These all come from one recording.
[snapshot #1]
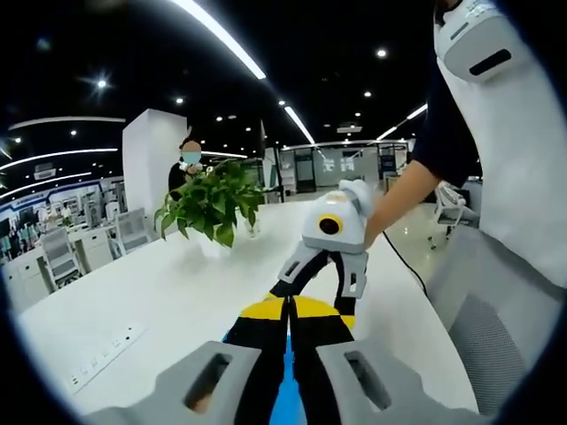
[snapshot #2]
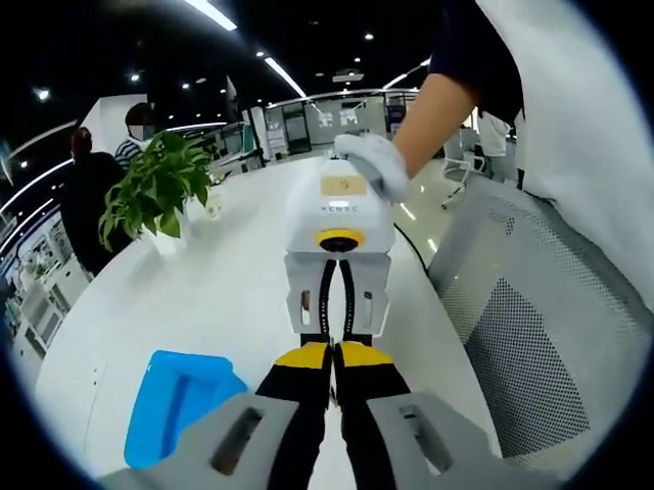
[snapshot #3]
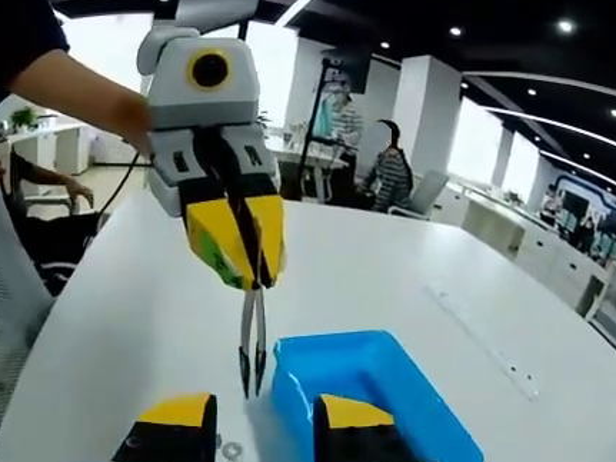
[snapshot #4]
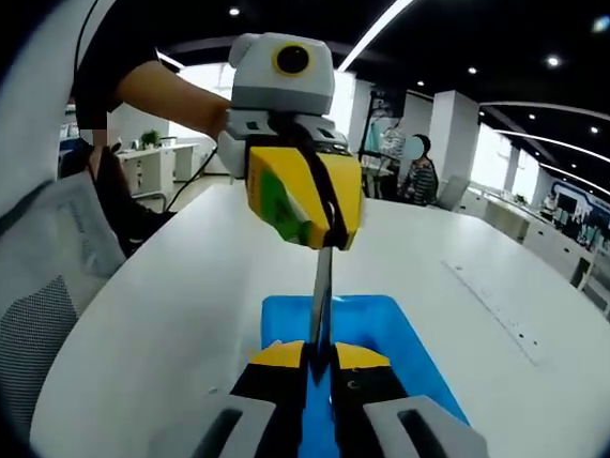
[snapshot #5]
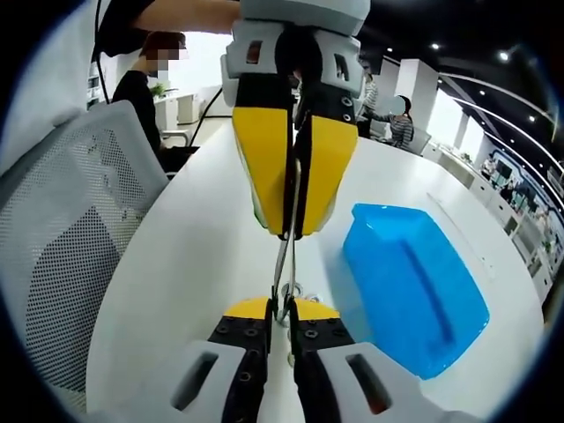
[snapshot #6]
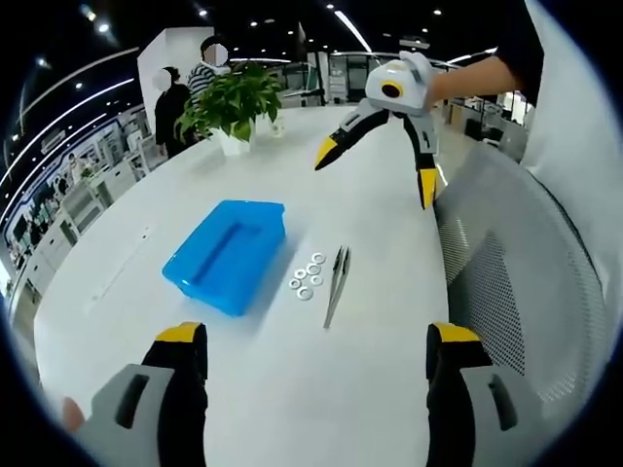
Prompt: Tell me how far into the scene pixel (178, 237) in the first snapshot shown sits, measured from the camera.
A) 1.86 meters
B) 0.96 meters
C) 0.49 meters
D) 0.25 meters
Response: B)

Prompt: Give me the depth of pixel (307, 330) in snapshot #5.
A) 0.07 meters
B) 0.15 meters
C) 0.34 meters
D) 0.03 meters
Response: A)

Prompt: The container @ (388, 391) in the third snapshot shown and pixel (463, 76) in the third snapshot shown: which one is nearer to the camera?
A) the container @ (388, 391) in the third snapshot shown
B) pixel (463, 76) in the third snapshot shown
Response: A)

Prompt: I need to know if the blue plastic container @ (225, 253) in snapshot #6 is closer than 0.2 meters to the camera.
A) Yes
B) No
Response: B)

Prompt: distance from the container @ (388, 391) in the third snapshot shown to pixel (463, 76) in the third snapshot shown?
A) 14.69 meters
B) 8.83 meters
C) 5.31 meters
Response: C)

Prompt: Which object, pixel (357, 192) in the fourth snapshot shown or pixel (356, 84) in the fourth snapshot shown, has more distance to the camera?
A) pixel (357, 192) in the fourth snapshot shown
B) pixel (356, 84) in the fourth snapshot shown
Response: B)

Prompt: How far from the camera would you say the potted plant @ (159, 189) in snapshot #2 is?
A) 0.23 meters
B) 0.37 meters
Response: B)

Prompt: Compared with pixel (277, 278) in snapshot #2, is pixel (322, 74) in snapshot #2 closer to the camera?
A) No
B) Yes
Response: A)

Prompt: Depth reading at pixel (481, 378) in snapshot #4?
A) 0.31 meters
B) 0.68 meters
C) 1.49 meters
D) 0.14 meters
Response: D)

